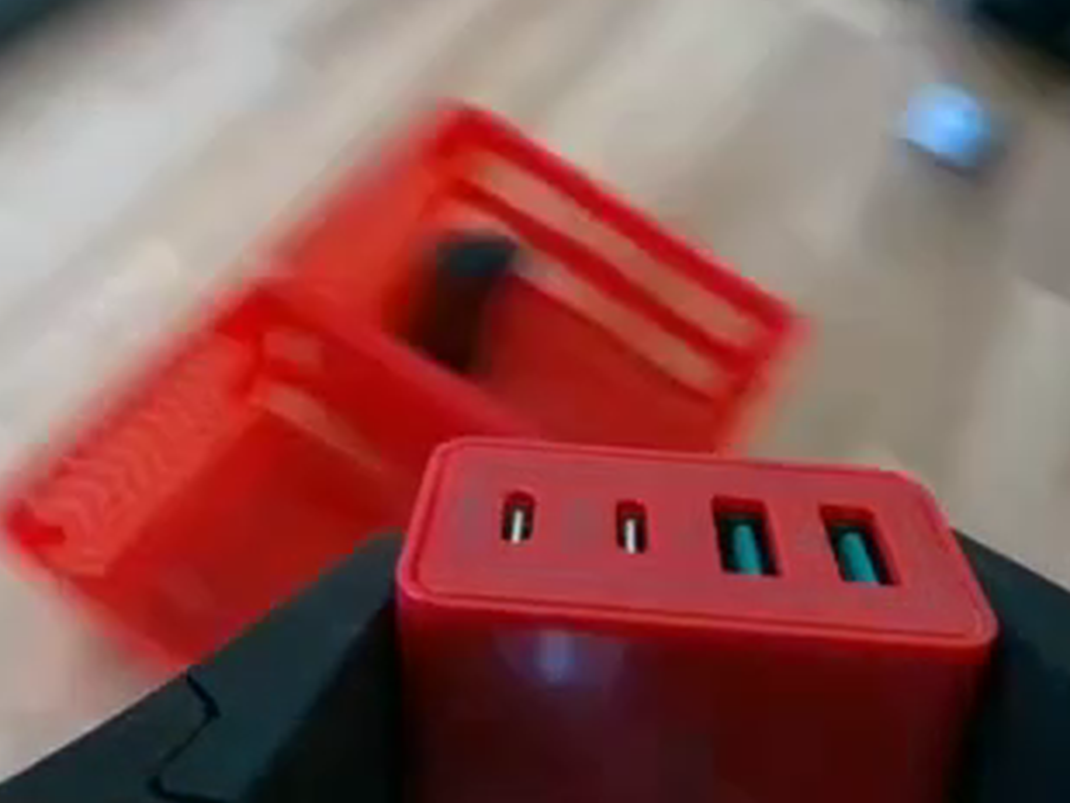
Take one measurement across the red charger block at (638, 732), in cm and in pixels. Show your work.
True span ≈ 4.2 cm
Endpoints: (410, 732), (960, 732)
Span in the image = 960 − 410 = 550 px
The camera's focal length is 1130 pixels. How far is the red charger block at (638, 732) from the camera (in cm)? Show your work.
Depth = focal length × true span / span in the image = 1130 × 4.2 / 550 = 8.6 cm
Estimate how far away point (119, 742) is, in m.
0.067
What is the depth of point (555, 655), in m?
0.083
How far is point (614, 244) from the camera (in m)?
0.427
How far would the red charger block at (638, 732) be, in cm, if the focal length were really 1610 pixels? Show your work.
Depth = focal length × true span / span in the image = 1610 × 4.2 / 550 = 12.3 cm
